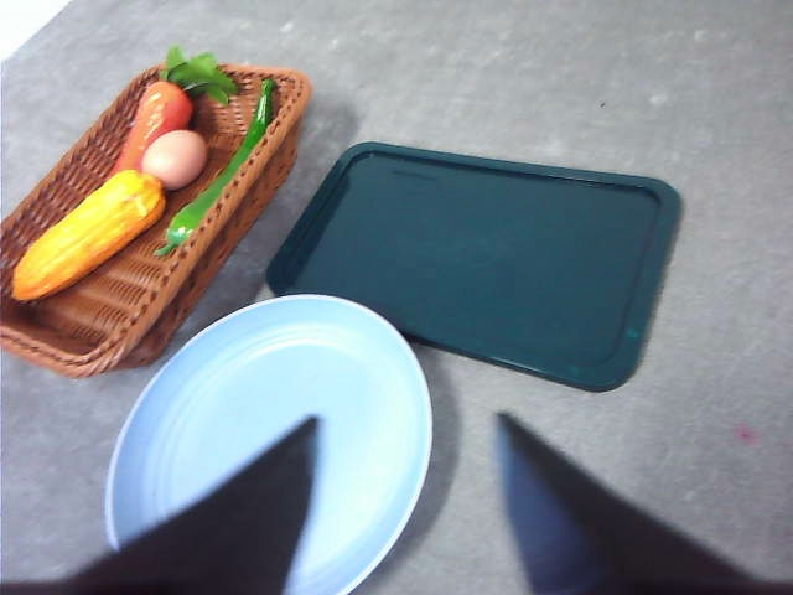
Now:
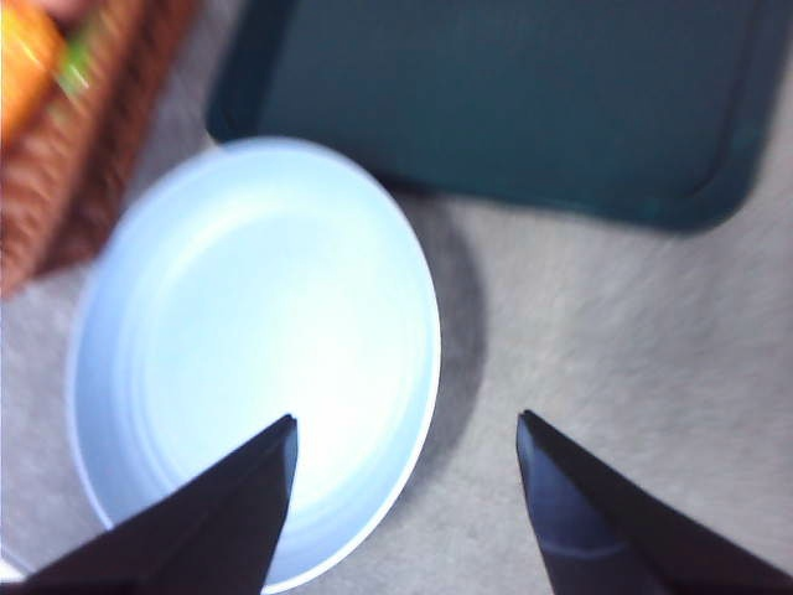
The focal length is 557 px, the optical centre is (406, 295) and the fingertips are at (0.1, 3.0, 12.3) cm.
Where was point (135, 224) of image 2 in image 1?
[202, 341]
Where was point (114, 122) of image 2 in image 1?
[202, 268]
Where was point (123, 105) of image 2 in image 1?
[211, 258]
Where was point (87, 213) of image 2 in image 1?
[160, 329]
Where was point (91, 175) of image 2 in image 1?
[174, 301]
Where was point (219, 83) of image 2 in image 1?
[283, 253]
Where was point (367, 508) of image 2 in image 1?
[363, 563]
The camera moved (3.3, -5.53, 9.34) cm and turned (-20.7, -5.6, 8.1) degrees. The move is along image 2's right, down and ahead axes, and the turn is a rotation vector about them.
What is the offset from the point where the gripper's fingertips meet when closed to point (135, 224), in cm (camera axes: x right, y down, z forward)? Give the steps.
Same point in image 1: (202, 341)
Lens distortion: small
Corrected for the turn = (202, 341) rotated by (20.7, 5.6, -8.1) degrees = (252, 163)
Disparity in x = 252 − 135 = 117 px
Pixels from centre = 252 − 406 = -154 px
Depth = (focal length × move right − pixels from centre × move ahead) ÷ disparity = (557 × 3.3 − (-154) × 9.34) ÷ 117 = (1838.1 − (-1438.36)) ÷ 117 = 3276.46 ÷ 117 = 28.0 cm
Right of the camera = (x − centre x) × depth ÷ focal length = (135 − 406) × 28.0 ÷ 557 = -13.6 cm
Down from the camera = (y − centre y) × depth ÷ focal length = (224 − 295) × 28.0 ÷ 557 = -3.6 cm
Offset = (right, down, depth) − fingertips = (-13.6, -3.6, 28.0) − (0.1, 3.0, 12.3) = (-13.7, -6.6, 15.7) cm
Is that point where the fingertips would close? no
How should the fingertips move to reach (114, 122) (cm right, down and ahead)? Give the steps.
Same point in image 1: (202, 268)
Lens distortion: small
Corrected for the turn = (202, 268) rotated by (20.7, 5.6, -8.1) degrees = (233, 86)
Disparity in x = 233 − 114 = 119 px
Pixels from centre = 233 − 406 = -173 px
Depth = (focal length × move right − pixels from centre × move ahead) ÷ disparity = (557 × 3.3 − (-173) × 9.34) ÷ 119 = (1838.1 − (-1615.82)) ÷ 119 = 3453.92 ÷ 119 = 29.0 cm
Right of the camera ≈ -15.0 cm
Down from the camera ≈ -9.0 cm
Offset = (right, down, depth) − fingertips = (-15.0, -9.0, 29.0) − (0.1, 3.0, 12.3) = (-15.1, -12.0, 16.7) cm
Is that point where the fingertips would close? no
